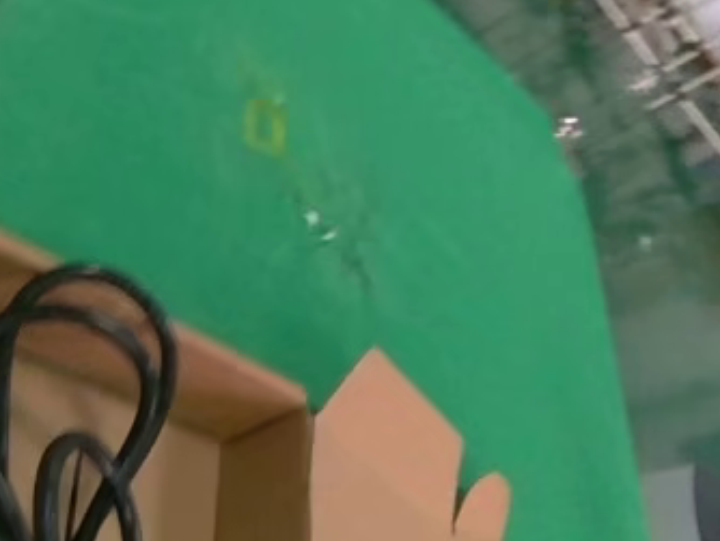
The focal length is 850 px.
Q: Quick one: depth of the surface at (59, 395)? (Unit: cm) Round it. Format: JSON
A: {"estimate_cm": 32}
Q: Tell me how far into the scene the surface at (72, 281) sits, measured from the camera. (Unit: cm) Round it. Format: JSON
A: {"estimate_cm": 28}
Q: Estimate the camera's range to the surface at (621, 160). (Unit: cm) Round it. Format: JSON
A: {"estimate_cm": 418}
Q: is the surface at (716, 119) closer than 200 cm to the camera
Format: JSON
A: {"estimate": false}
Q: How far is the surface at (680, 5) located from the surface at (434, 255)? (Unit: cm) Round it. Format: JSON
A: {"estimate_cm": 463}
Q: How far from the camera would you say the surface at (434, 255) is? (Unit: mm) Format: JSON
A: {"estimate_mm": 610}
